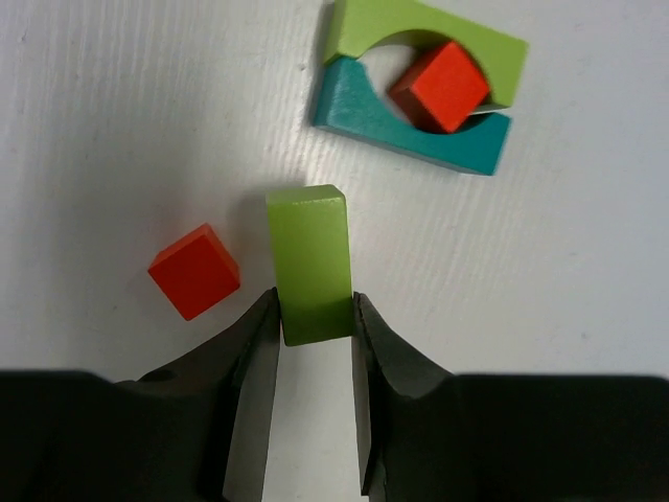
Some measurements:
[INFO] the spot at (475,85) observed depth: 158 mm
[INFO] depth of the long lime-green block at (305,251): 131 mm
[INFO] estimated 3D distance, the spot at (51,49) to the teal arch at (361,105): 111 mm
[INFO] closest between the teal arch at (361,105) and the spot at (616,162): the teal arch at (361,105)
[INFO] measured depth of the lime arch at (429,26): 149 mm
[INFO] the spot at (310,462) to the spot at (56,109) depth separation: 65 mm
